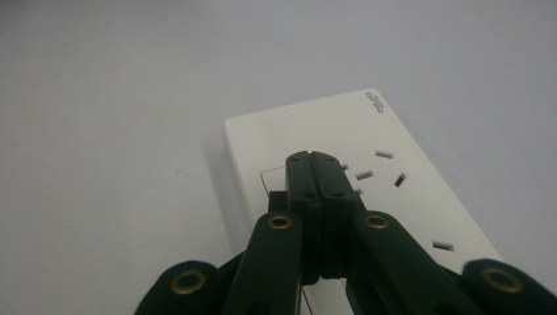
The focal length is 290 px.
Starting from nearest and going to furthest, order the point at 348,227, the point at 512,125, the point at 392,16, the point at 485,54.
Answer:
the point at 348,227 → the point at 512,125 → the point at 485,54 → the point at 392,16

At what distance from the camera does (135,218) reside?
132 mm

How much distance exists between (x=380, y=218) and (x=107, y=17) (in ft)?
0.799

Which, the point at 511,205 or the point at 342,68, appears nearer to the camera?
the point at 511,205

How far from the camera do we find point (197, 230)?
0.432ft

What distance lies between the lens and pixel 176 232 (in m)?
0.130

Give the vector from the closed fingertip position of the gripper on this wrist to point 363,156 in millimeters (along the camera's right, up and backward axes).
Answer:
(30, 7, -19)

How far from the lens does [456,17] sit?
25.6 centimetres

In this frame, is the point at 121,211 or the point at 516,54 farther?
the point at 516,54

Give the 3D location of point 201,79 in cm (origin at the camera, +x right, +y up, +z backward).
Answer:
(-5.0, 5.1, -18.7)

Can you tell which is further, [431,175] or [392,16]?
[392,16]

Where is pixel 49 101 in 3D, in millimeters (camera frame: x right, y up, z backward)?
(-135, 33, -166)

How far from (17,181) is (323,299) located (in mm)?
154

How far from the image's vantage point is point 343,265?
0.255 feet

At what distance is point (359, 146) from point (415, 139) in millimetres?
60

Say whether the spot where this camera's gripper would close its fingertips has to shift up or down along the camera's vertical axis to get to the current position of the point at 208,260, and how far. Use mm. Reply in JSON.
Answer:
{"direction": "down", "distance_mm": 39}

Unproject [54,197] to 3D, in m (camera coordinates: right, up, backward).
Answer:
(-0.107, -0.019, -0.135)

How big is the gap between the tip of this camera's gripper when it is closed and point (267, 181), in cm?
1.6

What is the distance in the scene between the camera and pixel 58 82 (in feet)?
0.576

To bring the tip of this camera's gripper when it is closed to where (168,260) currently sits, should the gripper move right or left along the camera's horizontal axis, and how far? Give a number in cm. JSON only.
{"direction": "left", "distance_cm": 5.6}

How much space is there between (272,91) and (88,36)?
5.47 inches

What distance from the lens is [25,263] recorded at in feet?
0.388

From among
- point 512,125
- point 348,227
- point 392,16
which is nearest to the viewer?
point 348,227

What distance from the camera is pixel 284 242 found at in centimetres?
6.4

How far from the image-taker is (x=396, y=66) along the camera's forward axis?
211 millimetres

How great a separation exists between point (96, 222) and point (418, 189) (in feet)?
0.476

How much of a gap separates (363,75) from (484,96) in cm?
8.6
